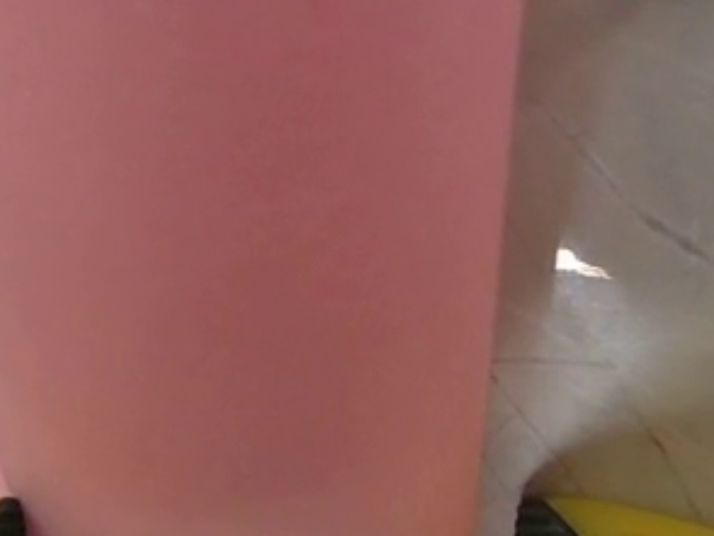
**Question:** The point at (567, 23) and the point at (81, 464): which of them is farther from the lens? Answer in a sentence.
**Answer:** It's the point at (81, 464).

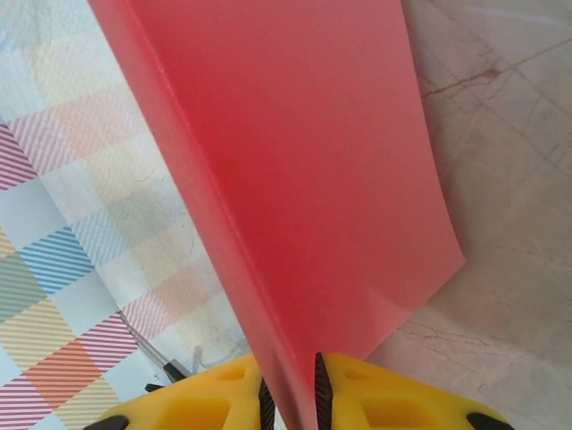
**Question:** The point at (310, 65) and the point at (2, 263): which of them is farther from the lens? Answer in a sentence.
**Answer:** It's the point at (2, 263).

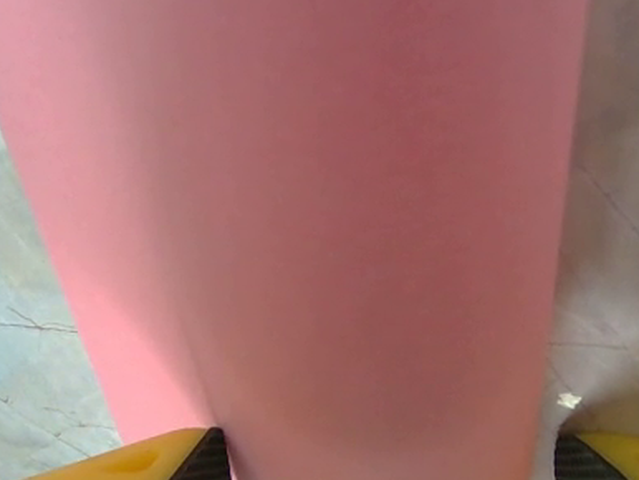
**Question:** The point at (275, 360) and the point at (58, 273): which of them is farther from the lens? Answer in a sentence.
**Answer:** It's the point at (58, 273).

